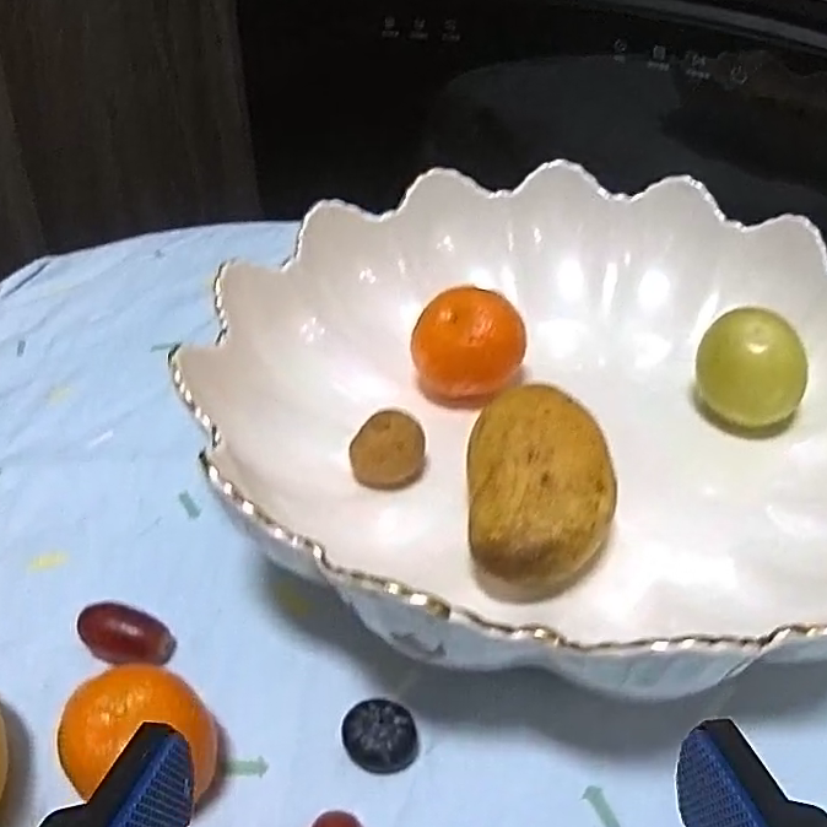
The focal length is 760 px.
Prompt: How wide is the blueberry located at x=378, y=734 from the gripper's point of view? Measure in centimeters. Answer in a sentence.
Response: The breadth of the blueberry located at x=378, y=734 is about 2.1cm.

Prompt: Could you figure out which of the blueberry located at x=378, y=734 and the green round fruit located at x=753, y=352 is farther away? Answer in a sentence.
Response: Between the blueberry located at x=378, y=734 and the green round fruit located at x=753, y=352, the one lying at greater depth is the green round fruit.

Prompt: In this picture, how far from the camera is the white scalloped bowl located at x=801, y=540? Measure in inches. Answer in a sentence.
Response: From the lens, the white scalloped bowl located at x=801, y=540 is about 9.6in away.

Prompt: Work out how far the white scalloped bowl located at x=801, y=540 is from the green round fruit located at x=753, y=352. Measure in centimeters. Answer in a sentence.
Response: A straight line from the white scalloped bowl located at x=801, y=540 to the green round fruit located at x=753, y=352 would be 7.6cm long.

